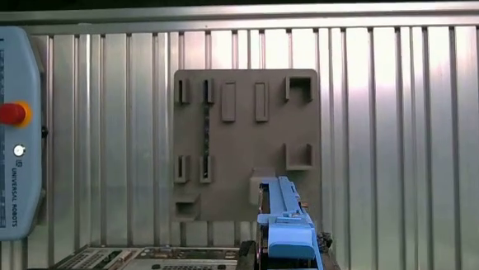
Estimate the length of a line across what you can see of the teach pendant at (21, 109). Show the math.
True span ≈ 28.8 cm
Edge pixels: (21, 28), (21, 239)
Span in the image = 239 − 28 = 211 px
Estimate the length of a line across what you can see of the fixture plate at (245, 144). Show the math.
True span ≈ 21.7 cm
Edge pixels: (244, 70), (245, 221)
Span in the image = √((245 − 244)² + (221 − 70)²) = 151 px
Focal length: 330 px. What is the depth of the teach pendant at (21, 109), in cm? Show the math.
Distance from the camera = focal length × true span / span in the image = 330 × 28.8 / 211 = 45.0 cm
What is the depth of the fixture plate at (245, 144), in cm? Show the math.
Distance from the camera = focal length × true span / span in the image = 330 × 21.7 / 151 = 47.4 cm
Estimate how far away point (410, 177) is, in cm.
47.1
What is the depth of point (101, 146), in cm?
47.9
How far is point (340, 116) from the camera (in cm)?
47.5
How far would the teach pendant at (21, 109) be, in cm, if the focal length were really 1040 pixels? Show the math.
Distance from the camera = focal length × true span / span in the image = 1040 × 28.8 / 211 = 142.0 cm
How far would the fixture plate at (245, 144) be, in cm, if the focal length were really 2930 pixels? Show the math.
Distance from the camera = focal length × true span / span in the image = 2930 × 21.7 / 151 = 421.1 cm
